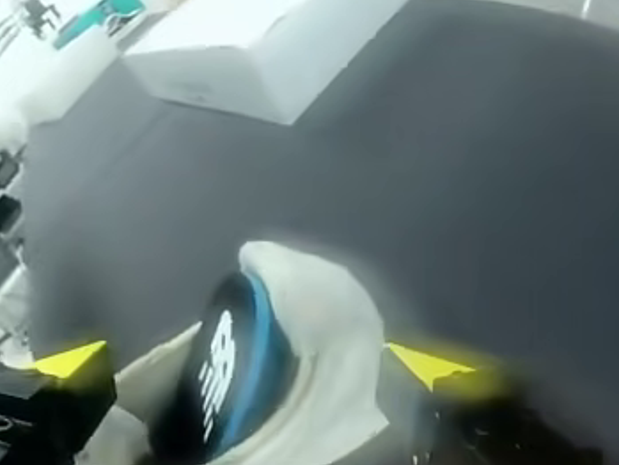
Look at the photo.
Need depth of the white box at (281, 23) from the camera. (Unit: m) 0.317 m
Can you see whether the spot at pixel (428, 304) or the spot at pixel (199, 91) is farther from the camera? the spot at pixel (199, 91)
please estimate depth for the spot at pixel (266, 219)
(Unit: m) 0.316 m
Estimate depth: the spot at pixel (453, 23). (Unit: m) 0.366 m
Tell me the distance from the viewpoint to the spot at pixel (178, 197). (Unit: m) 0.387 m
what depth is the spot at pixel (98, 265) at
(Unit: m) 0.382 m
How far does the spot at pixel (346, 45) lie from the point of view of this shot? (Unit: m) 0.387 m
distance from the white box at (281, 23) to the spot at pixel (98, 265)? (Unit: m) 0.331 m
